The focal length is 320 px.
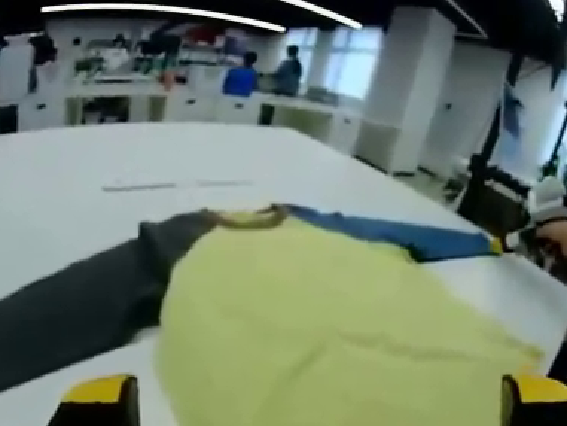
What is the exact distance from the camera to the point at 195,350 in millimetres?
227

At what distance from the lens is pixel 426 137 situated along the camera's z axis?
4.473 metres

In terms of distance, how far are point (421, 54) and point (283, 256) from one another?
167.27 inches

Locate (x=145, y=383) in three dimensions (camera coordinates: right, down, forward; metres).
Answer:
(-0.104, 0.118, 0.188)

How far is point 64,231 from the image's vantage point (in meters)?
0.343

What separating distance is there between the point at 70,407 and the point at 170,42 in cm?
606.2

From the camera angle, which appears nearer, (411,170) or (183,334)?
(183,334)

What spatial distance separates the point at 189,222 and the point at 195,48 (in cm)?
575.2

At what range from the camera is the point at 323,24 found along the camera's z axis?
16.838ft

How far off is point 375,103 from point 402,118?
0.526 meters

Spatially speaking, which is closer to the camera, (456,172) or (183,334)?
(183,334)

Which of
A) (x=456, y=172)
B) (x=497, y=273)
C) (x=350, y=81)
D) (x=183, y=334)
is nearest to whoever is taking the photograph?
(x=183, y=334)

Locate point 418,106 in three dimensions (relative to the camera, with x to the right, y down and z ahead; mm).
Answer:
(1804, -1506, 3883)

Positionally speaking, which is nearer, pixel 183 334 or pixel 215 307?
pixel 183 334

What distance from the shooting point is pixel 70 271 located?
27.8 cm

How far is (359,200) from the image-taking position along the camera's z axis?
2.058 ft

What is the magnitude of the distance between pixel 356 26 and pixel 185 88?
3767 millimetres

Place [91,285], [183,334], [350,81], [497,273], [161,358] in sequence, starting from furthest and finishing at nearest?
[350,81], [497,273], [91,285], [183,334], [161,358]

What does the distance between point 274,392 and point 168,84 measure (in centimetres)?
261.9

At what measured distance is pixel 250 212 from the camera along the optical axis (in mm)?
482

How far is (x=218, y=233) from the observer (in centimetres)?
40.2

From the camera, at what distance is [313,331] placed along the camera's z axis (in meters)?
0.269

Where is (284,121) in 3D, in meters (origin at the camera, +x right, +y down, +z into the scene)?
(0.003, -1.047, 3.513)
